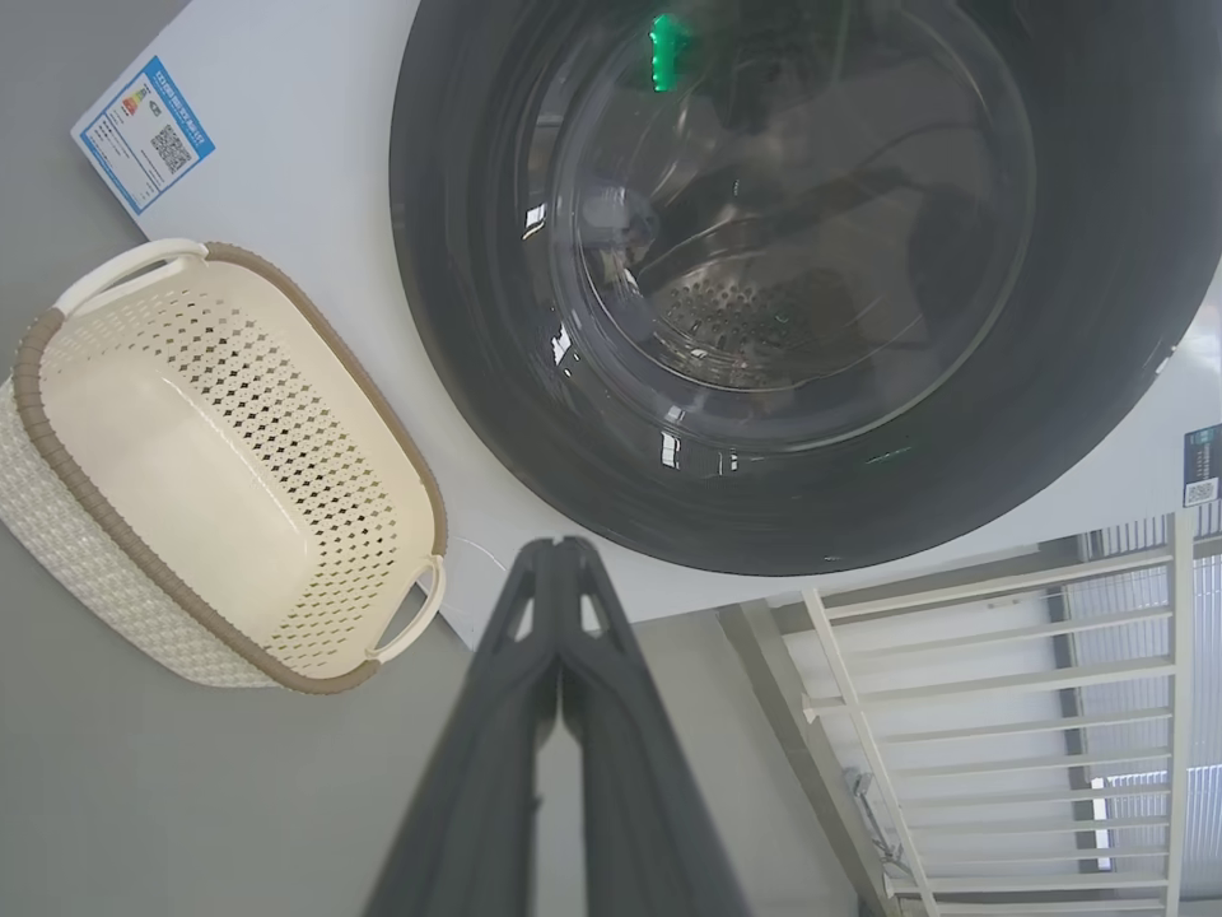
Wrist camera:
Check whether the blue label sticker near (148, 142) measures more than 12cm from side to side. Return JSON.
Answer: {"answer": false}
